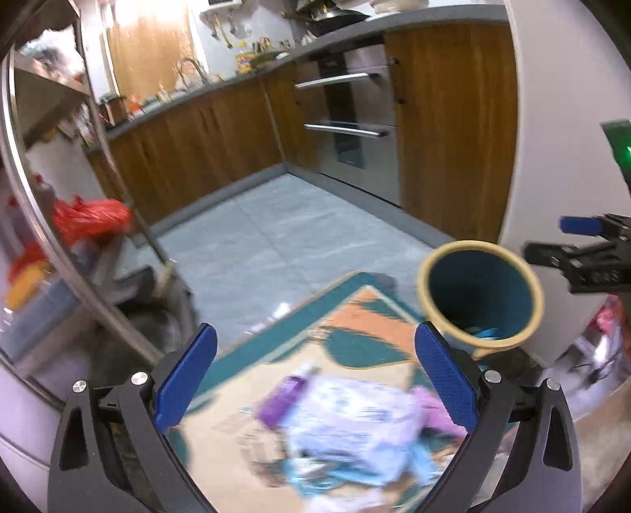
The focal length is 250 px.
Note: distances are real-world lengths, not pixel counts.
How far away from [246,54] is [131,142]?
3.434 ft

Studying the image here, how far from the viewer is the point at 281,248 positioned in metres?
1.02

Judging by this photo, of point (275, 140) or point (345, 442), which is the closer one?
point (345, 442)

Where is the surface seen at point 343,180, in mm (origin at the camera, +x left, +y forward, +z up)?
(-134, 1129, 359)

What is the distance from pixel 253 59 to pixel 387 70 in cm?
106.6

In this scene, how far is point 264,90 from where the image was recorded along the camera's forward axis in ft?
4.28

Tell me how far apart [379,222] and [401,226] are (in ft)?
0.36

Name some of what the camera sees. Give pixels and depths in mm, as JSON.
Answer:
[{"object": "purple tube", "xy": [283, 399], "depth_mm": 302}, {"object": "pale printed wrapper", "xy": [353, 421], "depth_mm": 250}]

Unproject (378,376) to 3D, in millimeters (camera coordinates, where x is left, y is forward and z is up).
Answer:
(-93, 327, -176)

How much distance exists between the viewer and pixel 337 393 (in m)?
0.29

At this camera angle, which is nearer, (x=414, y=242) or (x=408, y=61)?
(x=408, y=61)

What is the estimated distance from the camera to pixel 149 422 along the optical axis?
0.04m

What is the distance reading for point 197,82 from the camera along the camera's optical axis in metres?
1.40

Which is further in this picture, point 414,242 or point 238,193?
point 238,193

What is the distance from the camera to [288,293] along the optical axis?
81.5cm

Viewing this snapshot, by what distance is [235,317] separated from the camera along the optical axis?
2.542 feet

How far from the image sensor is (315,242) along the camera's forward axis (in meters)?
1.00

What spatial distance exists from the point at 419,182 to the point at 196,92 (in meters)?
1.32
